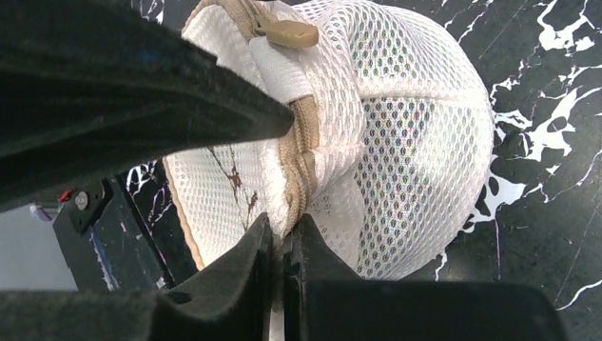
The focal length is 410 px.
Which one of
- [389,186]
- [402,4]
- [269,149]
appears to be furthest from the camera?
[402,4]

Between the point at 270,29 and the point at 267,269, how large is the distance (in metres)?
0.069

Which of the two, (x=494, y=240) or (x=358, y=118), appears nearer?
(x=358, y=118)

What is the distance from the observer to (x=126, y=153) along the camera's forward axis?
94 millimetres

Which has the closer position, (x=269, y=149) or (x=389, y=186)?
(x=269, y=149)

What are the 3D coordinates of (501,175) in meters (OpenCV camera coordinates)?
(0.107, 0.003, 0.217)

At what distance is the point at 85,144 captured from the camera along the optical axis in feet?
0.294

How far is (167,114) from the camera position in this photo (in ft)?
0.278

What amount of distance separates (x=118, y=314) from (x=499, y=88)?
23.3 cm

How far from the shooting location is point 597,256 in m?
0.190

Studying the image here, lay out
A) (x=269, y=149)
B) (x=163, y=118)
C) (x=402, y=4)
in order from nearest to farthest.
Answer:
(x=163, y=118)
(x=269, y=149)
(x=402, y=4)

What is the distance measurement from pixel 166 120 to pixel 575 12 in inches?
8.48

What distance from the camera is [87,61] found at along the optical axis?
57 millimetres

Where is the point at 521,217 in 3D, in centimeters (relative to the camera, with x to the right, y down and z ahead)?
(11.4, 2.4, 21.0)

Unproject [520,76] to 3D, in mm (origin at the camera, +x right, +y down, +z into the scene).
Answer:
(116, -50, 216)

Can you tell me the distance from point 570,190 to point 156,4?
0.387m

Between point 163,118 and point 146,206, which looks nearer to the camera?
point 163,118

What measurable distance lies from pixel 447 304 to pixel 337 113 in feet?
0.339

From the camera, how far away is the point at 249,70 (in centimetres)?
13.0

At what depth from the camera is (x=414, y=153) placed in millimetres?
183

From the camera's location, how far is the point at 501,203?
8.51 inches

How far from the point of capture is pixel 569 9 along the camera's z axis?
8.14 inches

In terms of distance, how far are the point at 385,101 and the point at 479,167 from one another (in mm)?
64
